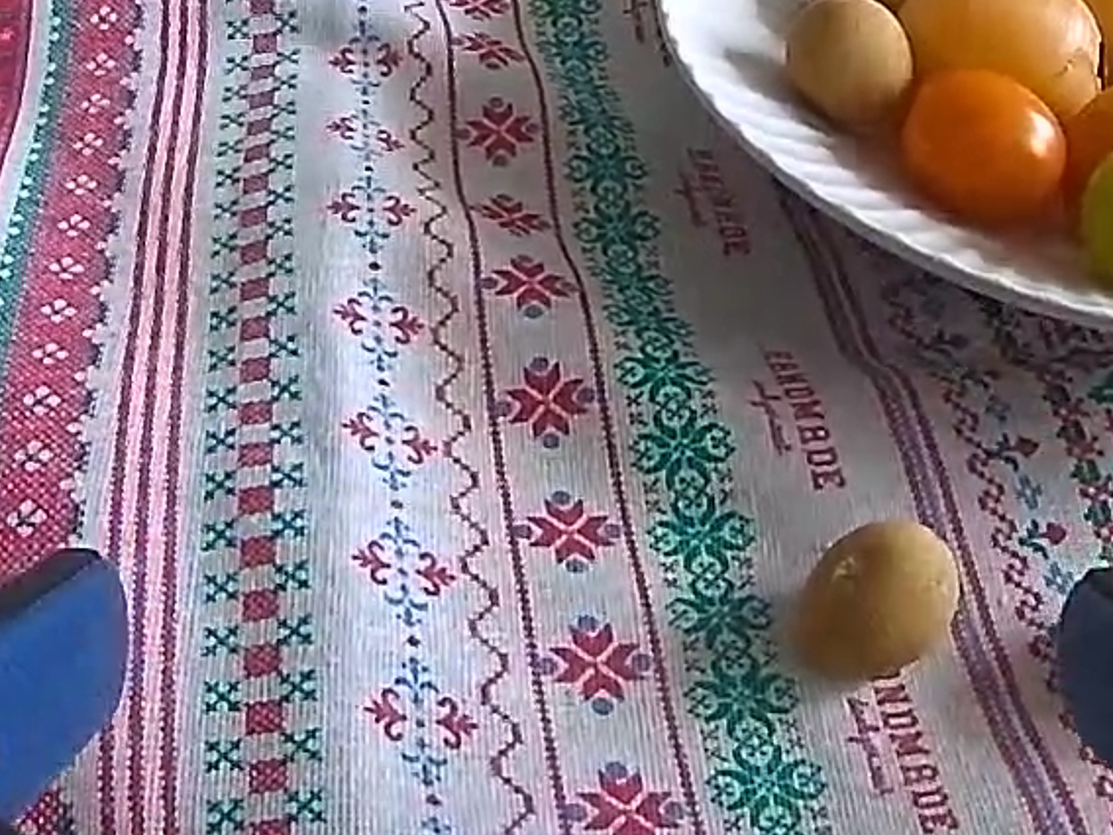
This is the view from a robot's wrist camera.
1. camera to the patterned cloth at <348, 278> distance pls
Tell me briefly.
Maybe 29.2 cm.
2. camera to the tan round fruit at <850, 55> distance pls
Tell me briefly.
Around 30.7 cm.
3. Tell me the width of the tan round fruit at <850, 55> in the real world. Tell me briefly.
Somewhere near 2.9 cm.
